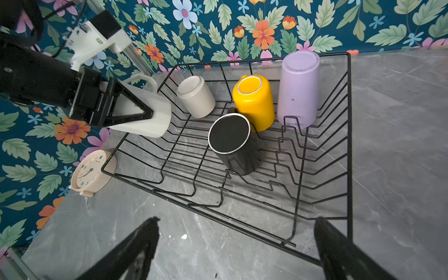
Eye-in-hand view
forward TCP travel left to the dish rack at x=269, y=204: 5.4 inches
lateral correction for the dish rack: right
